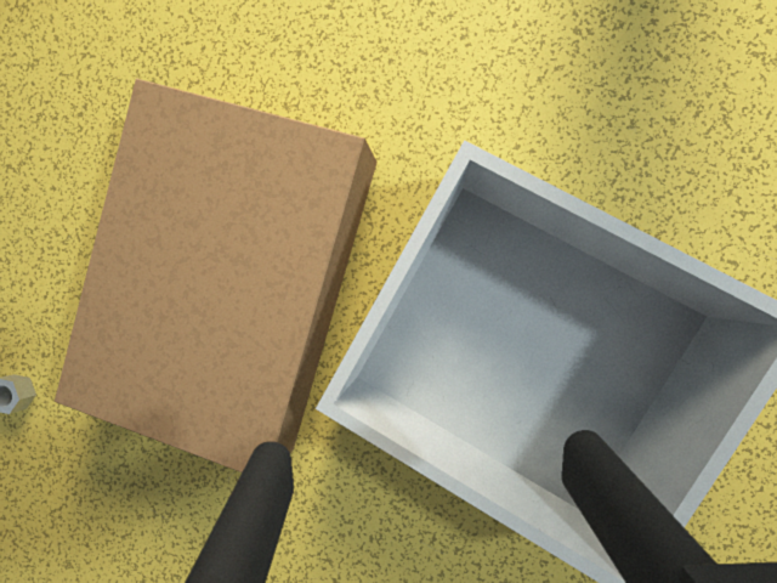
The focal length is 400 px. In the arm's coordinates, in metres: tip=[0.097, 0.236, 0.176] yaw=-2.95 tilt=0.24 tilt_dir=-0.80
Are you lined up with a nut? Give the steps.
Nut: pixel (20, 394)
Spot straight below the gripper: (432, 383)
Gap right in the image ≈ -0.237 m
Gap up in the image ≈ -0.005 m
Image right, in the arm's axes = (cos(yaw), sin(yaw)) = (cos(-2.95), sin(-2.95)) = (-0.982, -0.190)
Image up, in the arm's axes = (-sin(yaw), cos(yaw)) = (0.190, -0.982)
Move = gap right × image right + gap up × image up = -0.237 × (-0.982, -0.190) + (-0.005) × (0.190, -0.982) = (0.232, 0.050) m
Goal = tip + move = (0.097, 0.236) + (0.232, 0.050) = (0.329, 0.286) m
Length of the move = √(0.232² + 0.050²) = 0.237 m
Lined up (within 0.02 m)? 0.237 ≥ 0.02, so no
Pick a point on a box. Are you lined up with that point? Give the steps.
Box: pixel (214, 273)
Spot straight below the gripper: (432, 383)
Gap right in the image ≈ -0.098 m
Gap up in the image ≈ 0.060 m
Image right, in the arm's axes = (cos(yaw), sin(yaw)) = (cos(-2.95), sin(-2.95)) = (-0.982, -0.190)
Image up, in the arm's axes = (-sin(yaw), cos(yaw)) = (0.190, -0.982)
Move = gap right × image right + gap up × image up = -0.098 × (-0.982, -0.190) + 0.060 × (0.190, -0.982) = (0.108, -0.040) m
Goal = tip + move = (0.097, 0.236) + (0.108, -0.040) = (0.205, 0.196) m
Length of the move = √(0.108² + (-0.040)²) = 0.115 m
Lined up (within 0.02 m)? 0.115 ≥ 0.02, so no
